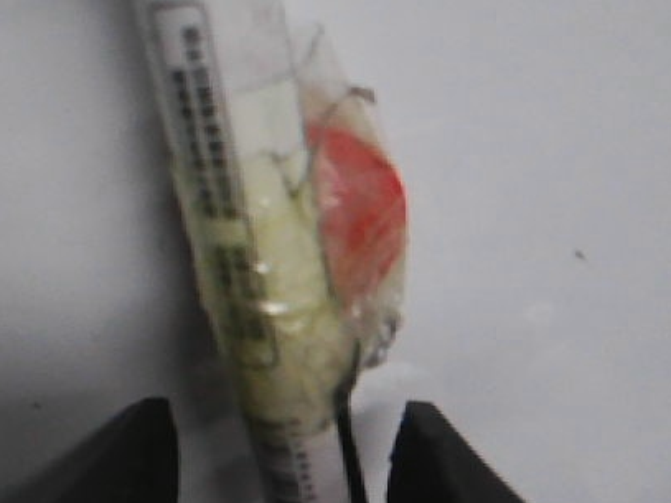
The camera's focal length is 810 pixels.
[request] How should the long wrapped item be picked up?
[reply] Grip it gently across its narrow width, keeping clear of the loose plastic on its side.
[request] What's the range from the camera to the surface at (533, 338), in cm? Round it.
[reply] Roughly 14 cm.
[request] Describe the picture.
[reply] A blurry close-up shows a long, pale, pen-like item with dark printing and a yellowish section, beside clear plastic with a red patch, on a light grey surface with dark gripper tips at the bottom.
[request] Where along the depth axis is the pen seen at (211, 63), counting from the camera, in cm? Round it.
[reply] Roughly 8 cm.
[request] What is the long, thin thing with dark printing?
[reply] A pen-like item, apparently in clear wrapping
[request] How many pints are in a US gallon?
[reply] There are 8 pints in a US gallon.
